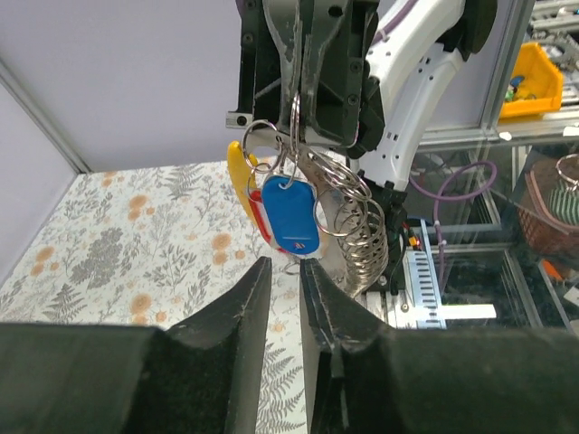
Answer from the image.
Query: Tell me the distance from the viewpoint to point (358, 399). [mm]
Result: 41 millimeters
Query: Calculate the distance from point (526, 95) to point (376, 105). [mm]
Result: 672 millimeters
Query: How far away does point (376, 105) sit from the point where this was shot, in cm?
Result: 33.2 centimeters
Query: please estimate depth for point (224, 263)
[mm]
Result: 648 millimeters
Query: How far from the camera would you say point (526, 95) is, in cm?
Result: 79.3 centimeters
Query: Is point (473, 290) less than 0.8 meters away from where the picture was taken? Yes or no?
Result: Yes
